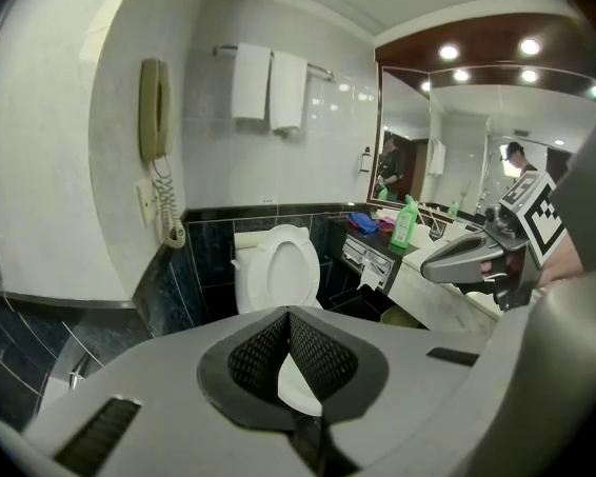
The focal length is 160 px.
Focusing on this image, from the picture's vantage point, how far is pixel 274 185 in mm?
765

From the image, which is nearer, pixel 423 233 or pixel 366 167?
pixel 423 233

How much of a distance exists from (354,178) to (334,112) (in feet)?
1.41

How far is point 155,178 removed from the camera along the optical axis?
26.0 cm

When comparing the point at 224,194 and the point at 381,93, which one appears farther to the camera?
the point at 381,93

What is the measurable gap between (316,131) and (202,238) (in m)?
0.81

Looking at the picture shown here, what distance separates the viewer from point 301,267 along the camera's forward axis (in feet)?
2.42

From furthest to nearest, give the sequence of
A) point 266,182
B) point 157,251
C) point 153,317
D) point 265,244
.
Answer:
1. point 266,182
2. point 265,244
3. point 157,251
4. point 153,317

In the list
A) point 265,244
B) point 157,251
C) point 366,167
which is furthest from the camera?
point 366,167

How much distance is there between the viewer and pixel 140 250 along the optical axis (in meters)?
0.22

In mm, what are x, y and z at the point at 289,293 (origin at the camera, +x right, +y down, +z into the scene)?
(-43, 274, 776)

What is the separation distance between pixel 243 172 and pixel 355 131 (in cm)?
72.2

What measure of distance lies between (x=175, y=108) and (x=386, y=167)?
1.26 m

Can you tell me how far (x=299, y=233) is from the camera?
70.1cm

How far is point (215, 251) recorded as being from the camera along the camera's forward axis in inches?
30.27

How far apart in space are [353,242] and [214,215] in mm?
730

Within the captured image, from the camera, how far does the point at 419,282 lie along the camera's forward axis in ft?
1.80

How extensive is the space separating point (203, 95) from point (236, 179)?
0.40m

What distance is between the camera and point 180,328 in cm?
36.7

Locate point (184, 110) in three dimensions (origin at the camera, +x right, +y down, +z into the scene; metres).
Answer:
(-0.459, -0.521, 0.438)

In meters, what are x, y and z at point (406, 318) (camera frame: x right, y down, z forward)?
(0.738, 0.550, 0.920)

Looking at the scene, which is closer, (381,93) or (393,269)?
(393,269)

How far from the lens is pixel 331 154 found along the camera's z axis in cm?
82.9
